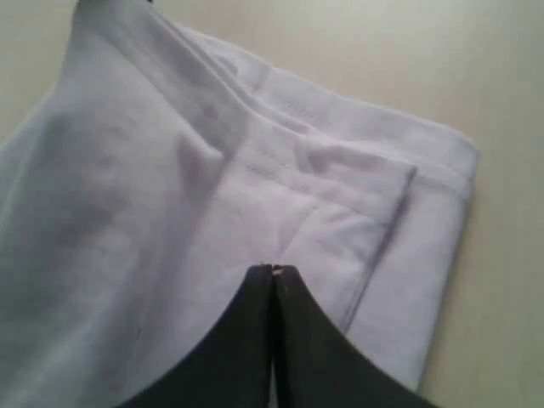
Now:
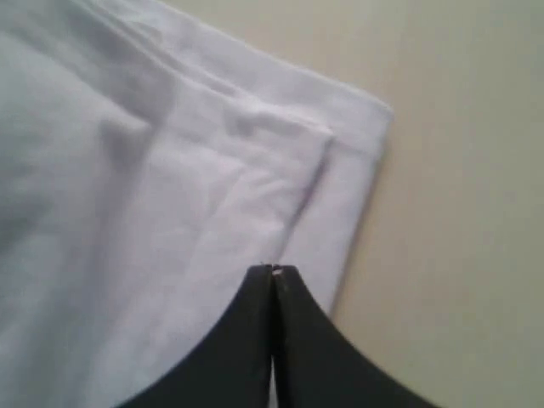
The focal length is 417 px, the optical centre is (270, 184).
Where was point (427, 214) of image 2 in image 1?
[517, 264]
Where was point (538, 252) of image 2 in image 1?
out of view
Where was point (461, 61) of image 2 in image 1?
[537, 114]
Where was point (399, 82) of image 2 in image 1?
[474, 132]
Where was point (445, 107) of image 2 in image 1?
[526, 156]
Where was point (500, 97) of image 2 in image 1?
out of view
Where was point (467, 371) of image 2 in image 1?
out of view
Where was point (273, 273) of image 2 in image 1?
on the gripper
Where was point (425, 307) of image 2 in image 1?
[524, 372]
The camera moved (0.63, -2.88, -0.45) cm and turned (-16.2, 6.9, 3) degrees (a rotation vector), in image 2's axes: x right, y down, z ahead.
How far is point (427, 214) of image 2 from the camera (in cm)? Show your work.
In image 1: (517, 264)
Lens distortion: small
With the camera's turn undone = (517, 264) rotated by (16.2, -6.9, -3) degrees = (452, 133)
Shift in y = 133 − 214 = -81 px
Pixels from centre = 133 − 184 = -51 px
Depth = (focal length × move down − pixels from centre × move ahead) / shift = (417 × (-2.88) − (-51) × (-0.45)) / (-81) = (-1200.96 − 22.95) / (-81) = -1223.91 / (-81) = 15.1 cm
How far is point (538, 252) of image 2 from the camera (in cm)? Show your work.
In image 1: out of view, so can't triangulate
Depth by eye ≈ 14.8 cm
